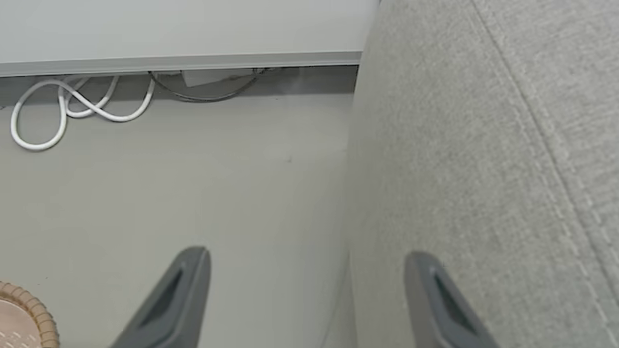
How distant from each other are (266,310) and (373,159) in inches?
10.32

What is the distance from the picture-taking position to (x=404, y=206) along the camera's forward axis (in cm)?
21.9

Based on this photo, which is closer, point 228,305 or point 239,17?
point 228,305

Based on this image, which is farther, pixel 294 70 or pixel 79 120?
pixel 294 70

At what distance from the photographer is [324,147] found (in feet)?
2.169

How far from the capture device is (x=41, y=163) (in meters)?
0.637

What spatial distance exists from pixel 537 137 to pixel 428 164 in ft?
0.165

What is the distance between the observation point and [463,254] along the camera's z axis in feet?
0.535

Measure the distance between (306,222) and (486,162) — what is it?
1.326 ft

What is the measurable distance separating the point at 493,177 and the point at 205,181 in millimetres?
489

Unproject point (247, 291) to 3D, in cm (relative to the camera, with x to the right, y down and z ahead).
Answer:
(-6.5, 12.2, 49.8)

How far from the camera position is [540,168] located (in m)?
0.153

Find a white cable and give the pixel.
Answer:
[66, 104]

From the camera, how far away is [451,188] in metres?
0.183

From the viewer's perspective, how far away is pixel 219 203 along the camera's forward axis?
1.927ft

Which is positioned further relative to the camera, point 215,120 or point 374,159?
point 215,120

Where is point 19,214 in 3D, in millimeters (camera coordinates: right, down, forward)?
(-344, 47, 573)

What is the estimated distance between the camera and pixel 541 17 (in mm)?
200
